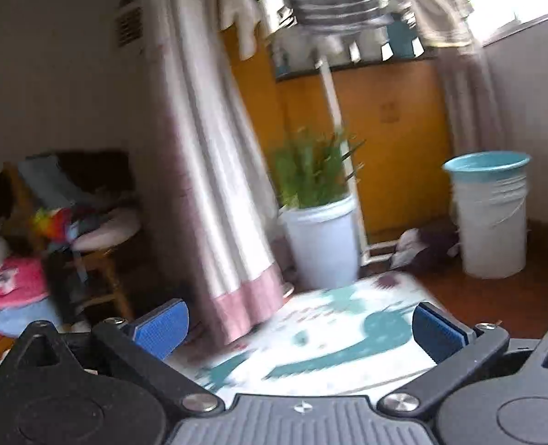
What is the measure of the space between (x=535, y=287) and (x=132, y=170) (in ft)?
6.054

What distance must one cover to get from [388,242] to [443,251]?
30.0cm

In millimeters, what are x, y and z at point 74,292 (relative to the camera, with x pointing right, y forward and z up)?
(-902, 1339, -310)

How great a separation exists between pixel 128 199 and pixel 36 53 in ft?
3.652

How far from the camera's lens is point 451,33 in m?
1.276

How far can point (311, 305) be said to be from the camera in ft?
4.386

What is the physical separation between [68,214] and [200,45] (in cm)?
88.7

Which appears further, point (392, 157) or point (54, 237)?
point (392, 157)

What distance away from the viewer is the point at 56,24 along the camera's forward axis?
4.765ft

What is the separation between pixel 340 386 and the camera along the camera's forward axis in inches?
32.30

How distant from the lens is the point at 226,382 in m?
0.953

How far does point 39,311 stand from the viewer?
4.011 ft

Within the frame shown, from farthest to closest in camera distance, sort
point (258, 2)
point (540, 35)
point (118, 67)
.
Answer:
point (118, 67) > point (258, 2) > point (540, 35)

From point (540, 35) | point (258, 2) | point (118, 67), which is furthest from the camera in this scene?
point (118, 67)

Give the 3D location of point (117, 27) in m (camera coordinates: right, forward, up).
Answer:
(-0.861, 1.492, 1.036)

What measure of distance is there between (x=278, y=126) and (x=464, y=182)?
0.924m

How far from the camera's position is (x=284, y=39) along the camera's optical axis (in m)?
1.607

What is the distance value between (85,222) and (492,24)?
6.986ft

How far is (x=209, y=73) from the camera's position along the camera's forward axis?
43.82 inches

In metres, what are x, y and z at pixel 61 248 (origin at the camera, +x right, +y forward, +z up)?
(-0.888, 1.238, -0.108)

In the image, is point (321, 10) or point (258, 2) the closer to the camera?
point (321, 10)

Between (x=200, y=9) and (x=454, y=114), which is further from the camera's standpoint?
(x=454, y=114)

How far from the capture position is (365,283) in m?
1.405
